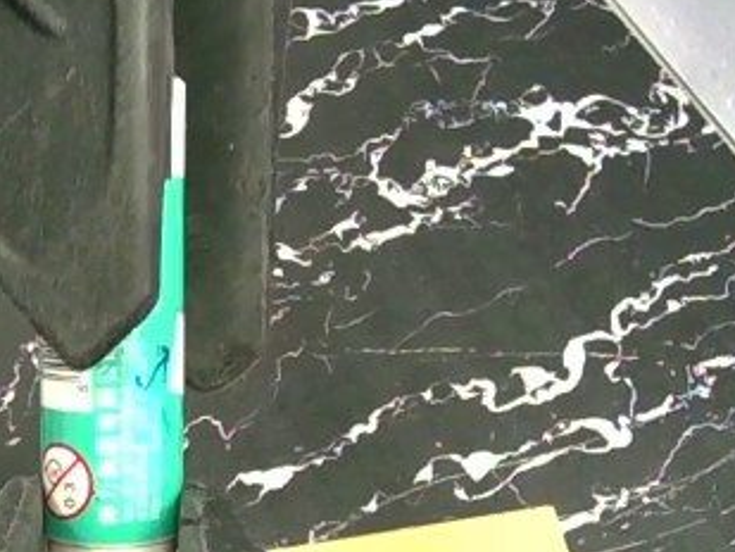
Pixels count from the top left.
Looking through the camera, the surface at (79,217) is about 109mm away.
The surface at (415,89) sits 678mm from the camera.
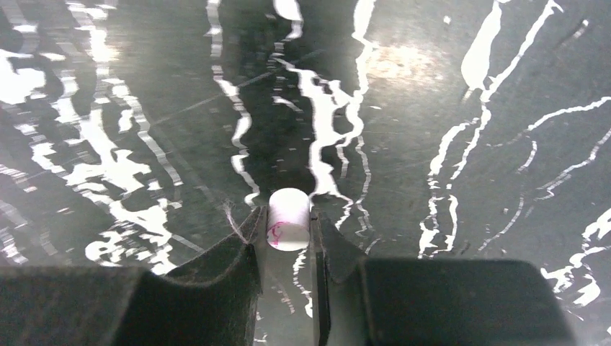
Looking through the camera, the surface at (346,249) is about 93mm away.
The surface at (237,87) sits 121mm from the camera.
